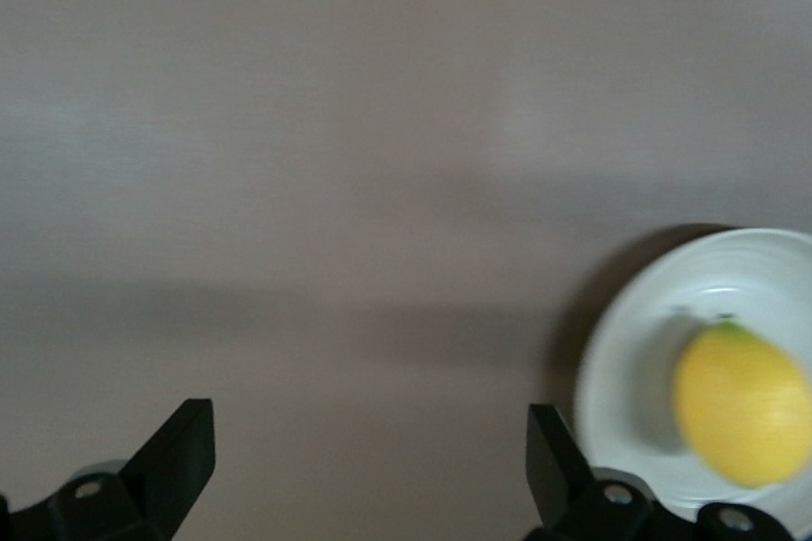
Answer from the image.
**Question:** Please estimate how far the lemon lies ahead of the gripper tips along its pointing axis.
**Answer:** 96 millimeters

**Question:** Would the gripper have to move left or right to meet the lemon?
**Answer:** right

